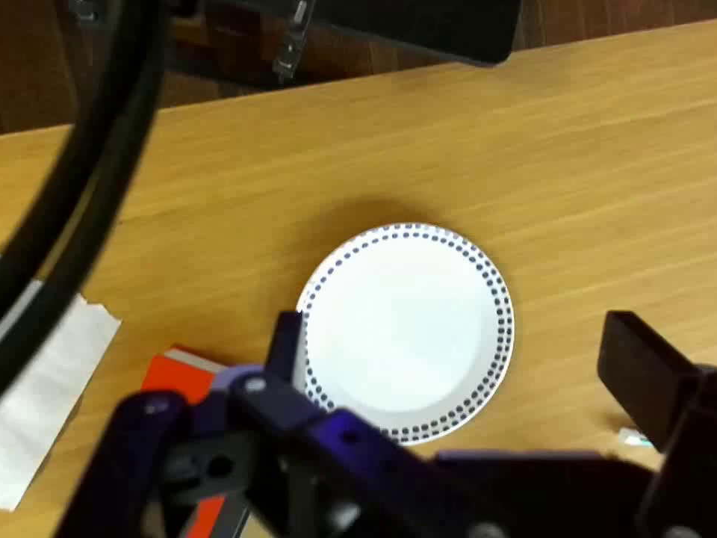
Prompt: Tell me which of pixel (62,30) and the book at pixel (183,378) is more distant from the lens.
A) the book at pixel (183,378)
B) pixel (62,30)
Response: B) pixel (62,30)

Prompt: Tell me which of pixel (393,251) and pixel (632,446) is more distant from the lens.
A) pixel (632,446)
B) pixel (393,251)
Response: A) pixel (632,446)

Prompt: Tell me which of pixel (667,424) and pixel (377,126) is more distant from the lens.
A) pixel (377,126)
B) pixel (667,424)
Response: A) pixel (377,126)

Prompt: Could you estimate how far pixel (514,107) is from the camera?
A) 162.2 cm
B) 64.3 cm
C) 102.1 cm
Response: B) 64.3 cm

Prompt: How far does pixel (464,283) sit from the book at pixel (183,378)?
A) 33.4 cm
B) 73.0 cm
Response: A) 33.4 cm

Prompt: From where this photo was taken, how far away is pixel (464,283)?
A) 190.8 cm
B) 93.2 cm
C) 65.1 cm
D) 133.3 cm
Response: C) 65.1 cm

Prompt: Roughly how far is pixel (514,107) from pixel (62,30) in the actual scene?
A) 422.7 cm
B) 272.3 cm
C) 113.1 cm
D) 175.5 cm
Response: C) 113.1 cm

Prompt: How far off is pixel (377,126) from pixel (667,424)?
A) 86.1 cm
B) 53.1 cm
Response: B) 53.1 cm

